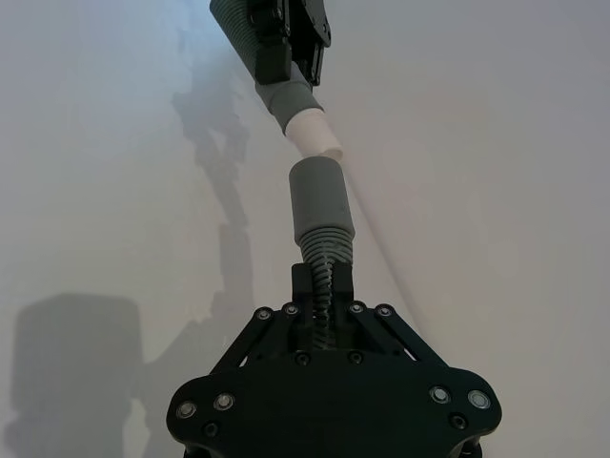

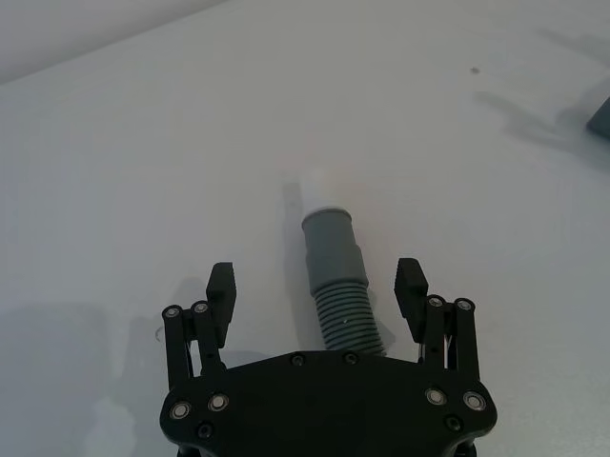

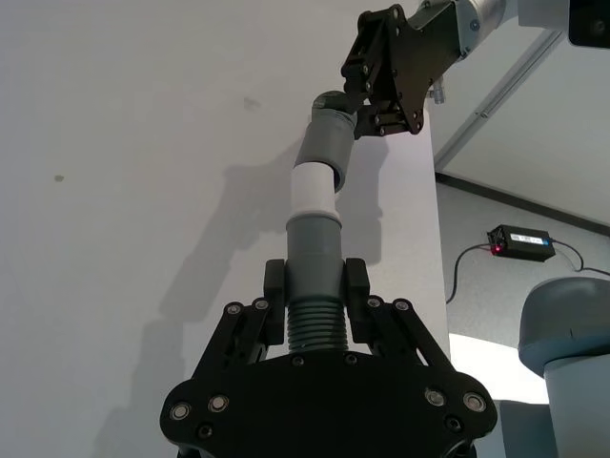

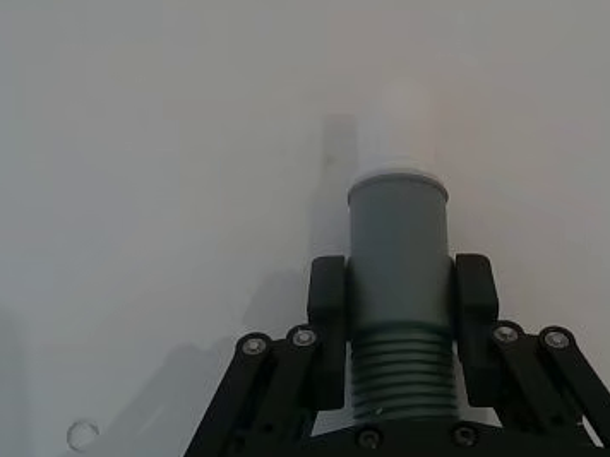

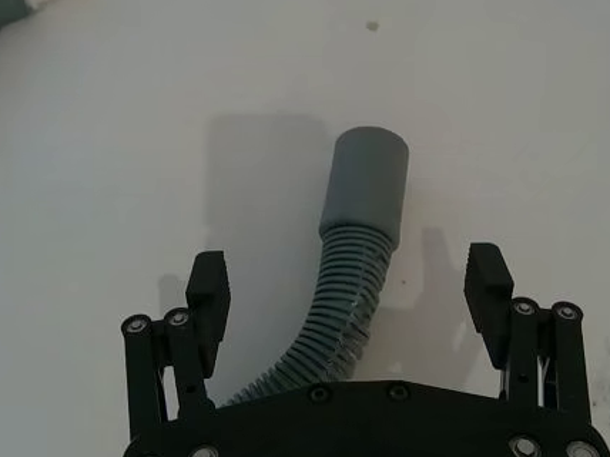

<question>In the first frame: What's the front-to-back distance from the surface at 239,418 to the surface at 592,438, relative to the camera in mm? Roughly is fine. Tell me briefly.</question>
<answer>325 mm more distance.</answer>
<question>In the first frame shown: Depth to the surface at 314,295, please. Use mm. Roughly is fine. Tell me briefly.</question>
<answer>Depth: 165 mm.</answer>
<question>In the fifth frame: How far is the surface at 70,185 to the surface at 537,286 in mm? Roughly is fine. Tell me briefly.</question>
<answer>Around 180 mm.</answer>
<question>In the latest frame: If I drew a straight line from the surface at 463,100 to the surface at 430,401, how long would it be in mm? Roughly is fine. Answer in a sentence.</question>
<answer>It's about 153 mm.</answer>
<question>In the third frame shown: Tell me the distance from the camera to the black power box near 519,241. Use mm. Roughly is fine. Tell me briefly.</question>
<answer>Around 1449 mm.</answer>
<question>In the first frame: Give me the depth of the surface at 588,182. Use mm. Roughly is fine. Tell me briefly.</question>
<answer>460 mm.</answer>
